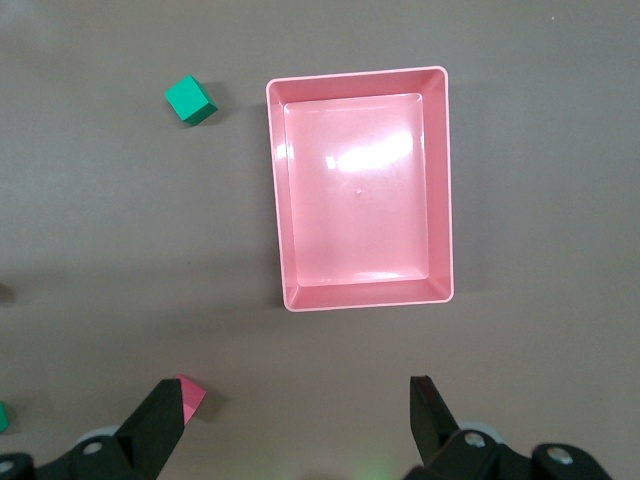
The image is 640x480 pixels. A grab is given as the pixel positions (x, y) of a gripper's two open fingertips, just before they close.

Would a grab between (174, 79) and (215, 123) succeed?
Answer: Yes

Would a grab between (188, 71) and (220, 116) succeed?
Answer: Yes

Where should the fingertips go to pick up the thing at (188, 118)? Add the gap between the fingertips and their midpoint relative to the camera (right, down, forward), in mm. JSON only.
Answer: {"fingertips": [[180, 127], [209, 78]], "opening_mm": 88, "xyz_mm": [-196, -213, 592]}

